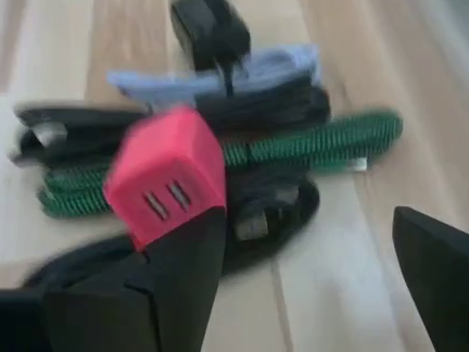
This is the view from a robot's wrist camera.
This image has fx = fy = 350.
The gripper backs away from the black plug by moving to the right.
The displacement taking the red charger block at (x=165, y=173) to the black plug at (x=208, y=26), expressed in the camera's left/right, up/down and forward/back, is 0.1cm to the right, 7.2cm up and 6.6cm forward.
